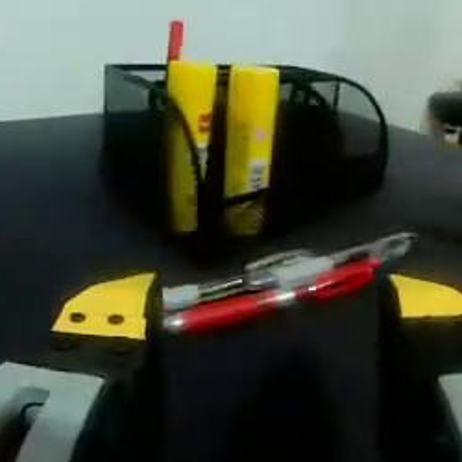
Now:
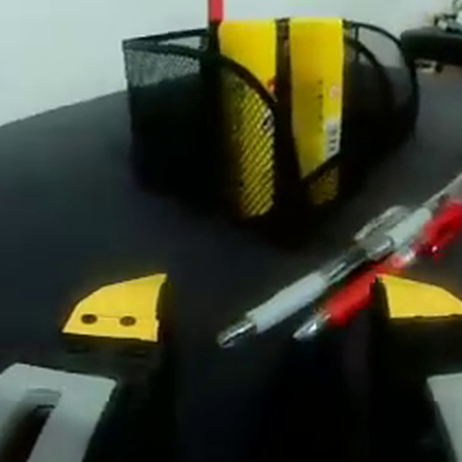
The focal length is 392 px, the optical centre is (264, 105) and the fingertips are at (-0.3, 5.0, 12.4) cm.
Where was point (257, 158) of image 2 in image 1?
[183, 184]
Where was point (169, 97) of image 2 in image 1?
[129, 121]
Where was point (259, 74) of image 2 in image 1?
[189, 111]
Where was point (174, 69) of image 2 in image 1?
[134, 97]
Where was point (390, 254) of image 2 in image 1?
[269, 288]
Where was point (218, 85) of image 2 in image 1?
[163, 117]
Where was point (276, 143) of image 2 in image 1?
[199, 173]
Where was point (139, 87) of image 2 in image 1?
[111, 110]
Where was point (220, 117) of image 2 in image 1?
[163, 144]
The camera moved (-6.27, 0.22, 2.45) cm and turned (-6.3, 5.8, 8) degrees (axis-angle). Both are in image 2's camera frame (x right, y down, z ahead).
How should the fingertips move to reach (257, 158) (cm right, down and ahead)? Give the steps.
Same point in image 1: (183, 184)
Lens distortion: small
Corrected for the turn = (183, 184) rotated by (6.3, -5.8, -8) degrees = (152, 155)
Disparity in x = 152 − 257 = -105 px
Pixels from centre = 152 − 264 = -112 px
Depth = (focal length × move right − pixels from centre × move ahead) ÷ disparity = (392 × (-6.27) − (-112) × 2.45) ÷ (-105) = (-2457.84 − (-274.4)) ÷ (-105) = -2183.44 ÷ (-105) = 20.8 cm
Right of the camera = (x − centre x) × depth ÷ focal length = (257 − 264) × 20.8 ÷ 392 = -0.4 cm
Down from the camera = (y − centre y) × depth ÷ focal length = (158 − 105) × 20.8 ÷ 392 = 2.8 cm
From the fingertips = (right, down, depth) − fingertips = (-0.4, 2.8, 20.8) − (-0.3, 5.0, 12.4) = (-0.1, -2.2, 8.4) cm
Between the fingers? no
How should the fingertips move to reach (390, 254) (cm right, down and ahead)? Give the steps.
Same point in image 1: (269, 288)
Lens distortion: significant, but it mostly cancels in the depth
Corrected for the turn = (269, 288) rotated by (6.3, -5.8, -8) degrees = (251, 238)
Disparity in x = 251 − 390 = -139 px
Pixels from centre = 251 − 264 = -13 px
Depth = (focal length × move right − pixels from centre × move ahead) ÷ disparity = (392 × (-6.27) − (-13) × 2.45) ÷ (-139) = (-2457.84 − (-31.85)) ÷ (-139) = -2425.99 ÷ (-139) = 17.5 cm
Right of the camera ≈ 6.2 cm
Down from the camera ≈ 7.3 cm
From the fingertips = (right, down, depth) − fingertips = (6.2, 7.3, 17.5) − (-0.3, 5.0, 12.4) = (6.5, 2.3, 5.1) cm
Between the fingers? no
